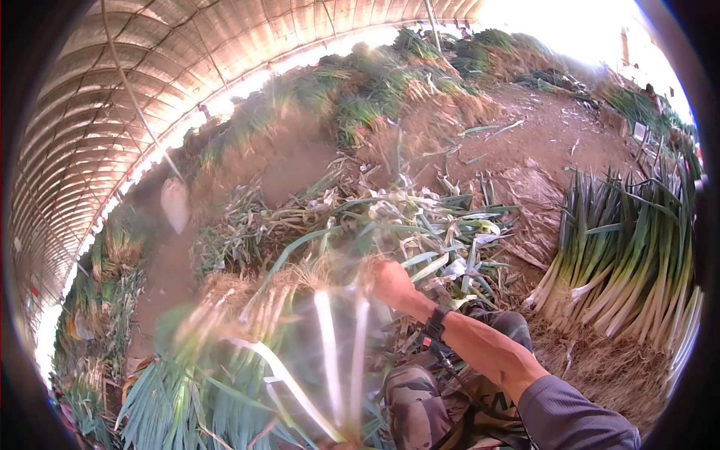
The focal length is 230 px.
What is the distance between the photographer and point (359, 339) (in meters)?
0.404

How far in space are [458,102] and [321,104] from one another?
1.289 meters

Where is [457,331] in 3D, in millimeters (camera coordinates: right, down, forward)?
(149, 149, 309)

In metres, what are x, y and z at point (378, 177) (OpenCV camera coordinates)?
(0.121, -0.372, 1.480)

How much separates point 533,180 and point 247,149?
2.481 meters

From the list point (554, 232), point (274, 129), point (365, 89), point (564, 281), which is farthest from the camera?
point (274, 129)

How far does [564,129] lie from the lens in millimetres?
1111

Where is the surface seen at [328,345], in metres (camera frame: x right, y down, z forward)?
(-0.051, 0.176, 0.336)

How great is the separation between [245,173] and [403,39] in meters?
2.277

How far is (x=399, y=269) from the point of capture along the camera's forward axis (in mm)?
429

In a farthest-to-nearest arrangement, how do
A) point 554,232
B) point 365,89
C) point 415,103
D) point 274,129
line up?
1. point 274,129
2. point 365,89
3. point 415,103
4. point 554,232

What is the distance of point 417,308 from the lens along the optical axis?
15.00 inches

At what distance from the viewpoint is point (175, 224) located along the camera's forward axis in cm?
184.8

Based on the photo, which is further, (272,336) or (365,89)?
(365,89)

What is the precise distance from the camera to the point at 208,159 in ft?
6.922

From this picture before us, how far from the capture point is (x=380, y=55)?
172.5 cm

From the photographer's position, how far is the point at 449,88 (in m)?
1.569

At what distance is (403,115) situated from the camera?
5.126 feet

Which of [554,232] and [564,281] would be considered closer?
[564,281]

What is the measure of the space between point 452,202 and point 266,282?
3.151ft

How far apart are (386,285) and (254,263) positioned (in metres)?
1.170

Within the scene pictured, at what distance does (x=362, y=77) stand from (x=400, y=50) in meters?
0.721
